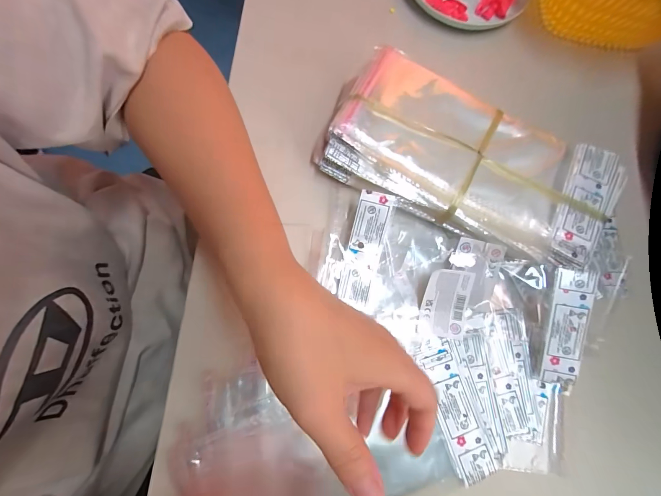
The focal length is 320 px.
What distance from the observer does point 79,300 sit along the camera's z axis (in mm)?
229

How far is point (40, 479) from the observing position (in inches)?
10.15

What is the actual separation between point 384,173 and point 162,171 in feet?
0.569

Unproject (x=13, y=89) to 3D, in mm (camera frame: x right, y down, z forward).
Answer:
(-164, -82, 163)

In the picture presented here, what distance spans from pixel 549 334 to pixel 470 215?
0.396ft

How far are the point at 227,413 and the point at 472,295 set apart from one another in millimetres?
225

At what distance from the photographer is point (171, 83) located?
8.46 inches

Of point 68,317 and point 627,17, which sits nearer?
point 68,317

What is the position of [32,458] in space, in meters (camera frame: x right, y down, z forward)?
(-0.237, 0.167, 0.252)

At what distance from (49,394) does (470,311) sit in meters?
0.330

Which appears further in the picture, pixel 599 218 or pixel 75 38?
pixel 599 218

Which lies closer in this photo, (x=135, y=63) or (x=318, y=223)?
(x=135, y=63)

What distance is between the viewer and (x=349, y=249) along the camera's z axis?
28.1 centimetres

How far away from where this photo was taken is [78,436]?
269mm

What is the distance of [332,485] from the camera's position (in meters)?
0.249

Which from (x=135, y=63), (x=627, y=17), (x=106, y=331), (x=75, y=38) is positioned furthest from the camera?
(x=627, y=17)

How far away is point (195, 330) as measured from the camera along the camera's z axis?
0.277 m

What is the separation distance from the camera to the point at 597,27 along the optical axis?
0.331 m

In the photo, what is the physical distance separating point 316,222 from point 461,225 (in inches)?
5.16

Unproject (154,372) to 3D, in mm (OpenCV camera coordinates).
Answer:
(-182, 129, 328)

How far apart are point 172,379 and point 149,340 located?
0.076 meters

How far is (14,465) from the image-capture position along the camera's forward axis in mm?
244

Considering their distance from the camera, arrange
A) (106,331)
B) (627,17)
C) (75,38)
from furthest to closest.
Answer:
1. (627,17)
2. (106,331)
3. (75,38)
